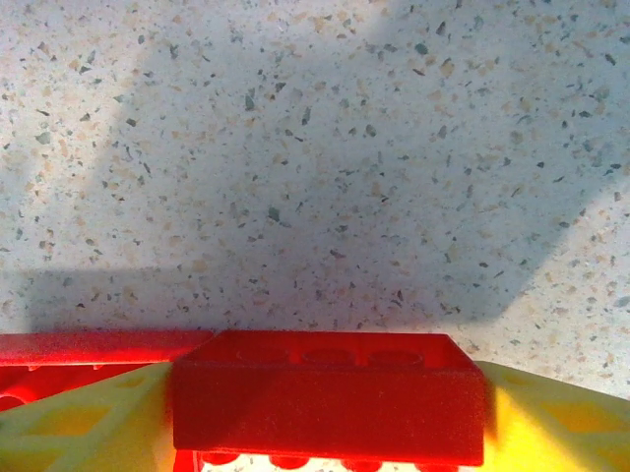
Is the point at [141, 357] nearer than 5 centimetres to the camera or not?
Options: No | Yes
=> No
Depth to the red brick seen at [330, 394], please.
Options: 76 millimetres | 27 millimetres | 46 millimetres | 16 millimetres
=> 76 millimetres
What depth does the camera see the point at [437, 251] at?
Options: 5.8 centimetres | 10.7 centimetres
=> 10.7 centimetres
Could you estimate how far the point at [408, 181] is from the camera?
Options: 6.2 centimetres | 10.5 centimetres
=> 10.5 centimetres
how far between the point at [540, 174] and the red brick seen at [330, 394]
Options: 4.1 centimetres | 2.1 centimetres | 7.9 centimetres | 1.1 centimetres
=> 7.9 centimetres
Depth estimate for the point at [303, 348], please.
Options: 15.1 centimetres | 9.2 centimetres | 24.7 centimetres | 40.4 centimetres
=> 9.2 centimetres
